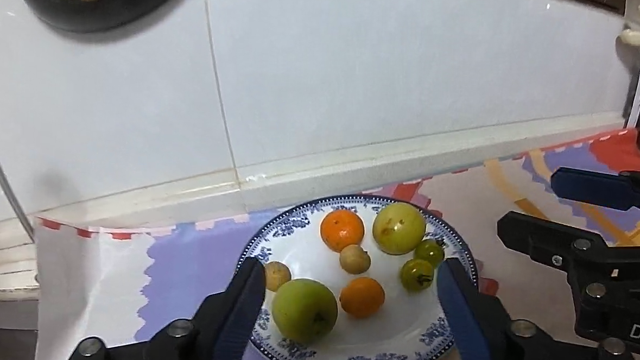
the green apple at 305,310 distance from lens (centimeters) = 21.9
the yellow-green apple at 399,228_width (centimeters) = 4.9
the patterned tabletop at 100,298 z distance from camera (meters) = 0.258
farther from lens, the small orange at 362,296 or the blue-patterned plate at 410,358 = small orange
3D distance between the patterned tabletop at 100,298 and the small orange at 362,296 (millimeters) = 272
